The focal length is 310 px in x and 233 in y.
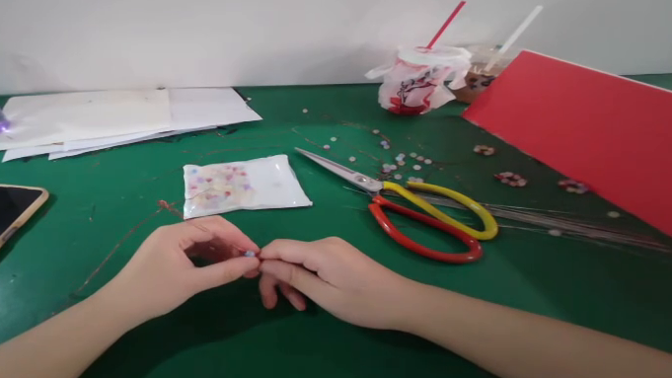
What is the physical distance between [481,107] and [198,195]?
0.483 metres

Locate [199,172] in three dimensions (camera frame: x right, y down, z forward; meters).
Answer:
(-0.168, -0.022, 0.366)

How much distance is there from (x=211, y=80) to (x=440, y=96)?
1.369 feet

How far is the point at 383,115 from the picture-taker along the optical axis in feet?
1.846

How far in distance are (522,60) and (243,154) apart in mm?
441

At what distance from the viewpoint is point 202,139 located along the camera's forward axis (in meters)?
0.417

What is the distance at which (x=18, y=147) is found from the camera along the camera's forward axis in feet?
1.068

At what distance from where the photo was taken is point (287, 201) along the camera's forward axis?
364mm

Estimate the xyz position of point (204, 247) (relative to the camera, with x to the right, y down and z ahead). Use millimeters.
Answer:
(-115, 70, 273)

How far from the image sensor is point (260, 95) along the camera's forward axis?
539mm

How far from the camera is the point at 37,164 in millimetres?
316

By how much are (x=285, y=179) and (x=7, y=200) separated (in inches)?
12.57

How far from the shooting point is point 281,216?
0.354 metres

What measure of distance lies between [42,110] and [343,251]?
53.7 cm

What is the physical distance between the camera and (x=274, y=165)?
1.319ft

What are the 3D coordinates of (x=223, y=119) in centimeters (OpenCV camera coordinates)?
(-17.3, -14.0, 45.2)

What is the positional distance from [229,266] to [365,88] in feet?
1.773

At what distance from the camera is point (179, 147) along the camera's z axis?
15.53 inches
